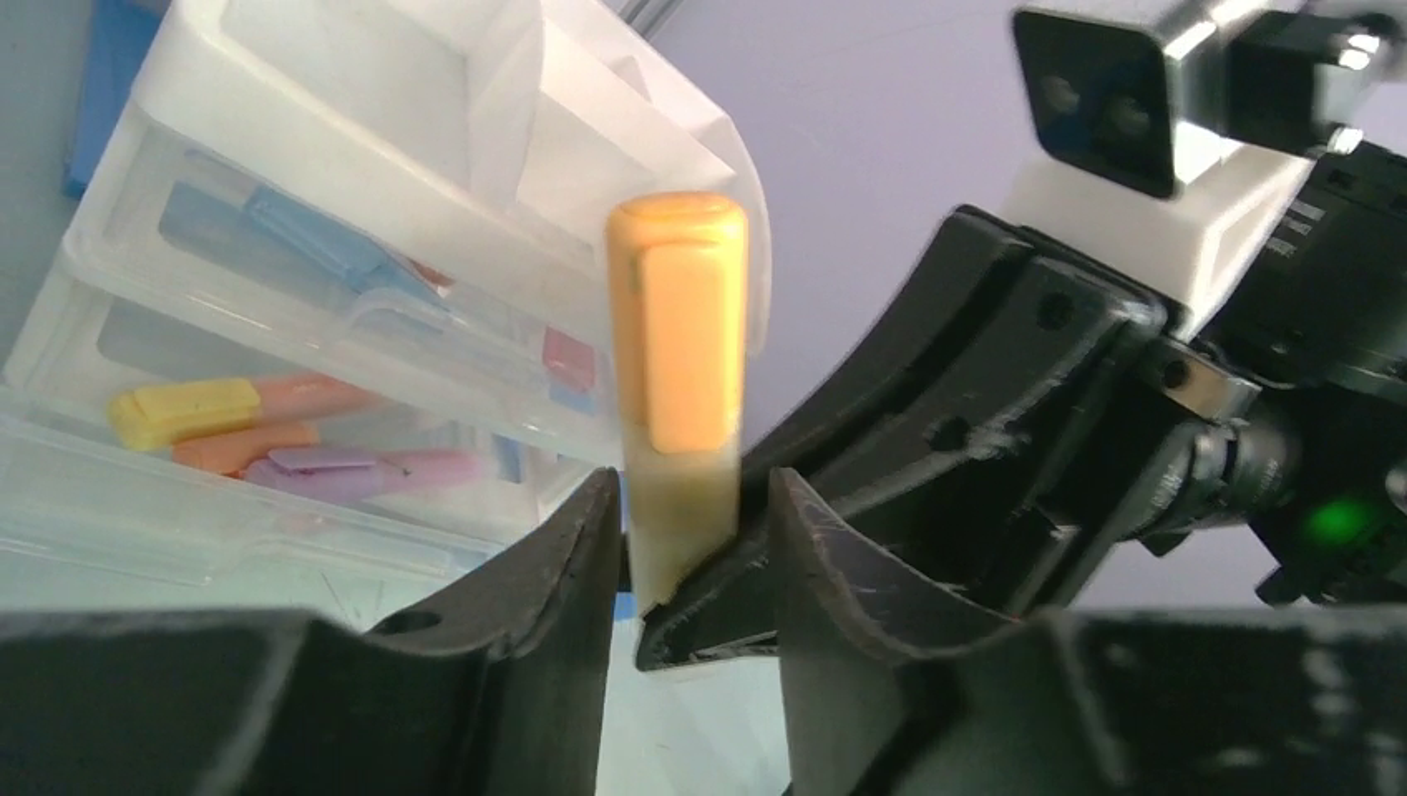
<question>Determine whether the purple highlighter at <339, 476> is down or up from the yellow highlighter at <676, 232> in the image.</question>
<answer>down</answer>
<question>Where the yellow highlighter at <676, 232> is the reference, is the purple highlighter at <339, 476> right or left of it in the photo?</question>
<answer>left</answer>
<question>is a 0.48 inches opening between the fingers too small for the yellow highlighter at <676, 232>? Answer yes or no.</question>
<answer>Yes</answer>
